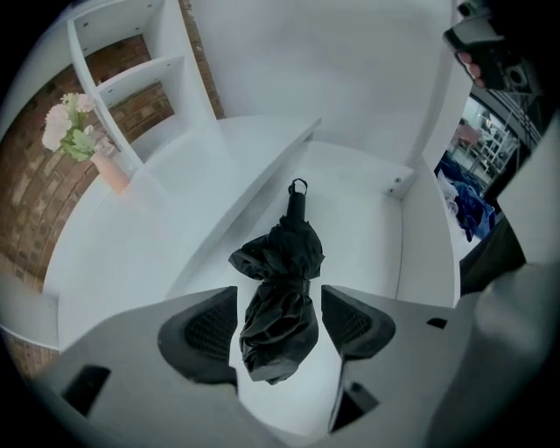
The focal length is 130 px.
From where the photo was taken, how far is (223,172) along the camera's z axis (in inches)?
6.12

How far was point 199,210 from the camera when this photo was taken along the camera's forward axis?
124 mm

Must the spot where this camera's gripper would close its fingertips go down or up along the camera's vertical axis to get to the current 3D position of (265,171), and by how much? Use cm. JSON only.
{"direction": "up", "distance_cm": 11.8}

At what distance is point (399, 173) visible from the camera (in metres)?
0.235

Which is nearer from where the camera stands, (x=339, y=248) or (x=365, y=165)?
(x=339, y=248)

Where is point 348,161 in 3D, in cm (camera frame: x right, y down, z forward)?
(16.3, -14.9, 27.9)

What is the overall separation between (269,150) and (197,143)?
0.193 metres

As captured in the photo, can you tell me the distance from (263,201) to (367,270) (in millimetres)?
237

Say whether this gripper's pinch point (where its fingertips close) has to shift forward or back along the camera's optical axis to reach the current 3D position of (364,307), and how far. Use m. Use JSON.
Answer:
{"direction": "back", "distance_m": 0.050}

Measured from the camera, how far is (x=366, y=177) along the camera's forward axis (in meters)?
0.284

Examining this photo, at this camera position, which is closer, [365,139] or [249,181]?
[249,181]

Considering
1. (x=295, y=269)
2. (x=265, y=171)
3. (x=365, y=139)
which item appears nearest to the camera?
(x=295, y=269)

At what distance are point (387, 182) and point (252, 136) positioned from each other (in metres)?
0.323

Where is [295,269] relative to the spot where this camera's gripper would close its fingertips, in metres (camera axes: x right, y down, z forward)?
(0.006, -0.009, 0.011)

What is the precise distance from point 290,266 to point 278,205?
0.180 m

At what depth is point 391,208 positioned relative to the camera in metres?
0.263

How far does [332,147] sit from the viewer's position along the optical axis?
0.271 m

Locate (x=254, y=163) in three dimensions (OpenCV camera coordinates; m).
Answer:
(-0.034, -0.078, 0.159)

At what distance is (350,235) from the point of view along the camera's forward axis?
0.242 m

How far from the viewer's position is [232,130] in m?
0.250

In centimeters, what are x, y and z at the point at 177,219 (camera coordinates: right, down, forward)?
(-11.1, -0.5, 12.1)

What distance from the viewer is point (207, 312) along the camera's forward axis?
60 mm

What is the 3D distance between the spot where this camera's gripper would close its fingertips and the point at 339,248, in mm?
159

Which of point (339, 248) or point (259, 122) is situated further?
point (259, 122)

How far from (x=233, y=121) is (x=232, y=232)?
32.0 centimetres

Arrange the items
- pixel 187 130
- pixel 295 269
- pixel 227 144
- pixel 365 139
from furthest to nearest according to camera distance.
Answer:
pixel 365 139 → pixel 187 130 → pixel 227 144 → pixel 295 269

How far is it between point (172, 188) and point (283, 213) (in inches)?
7.86
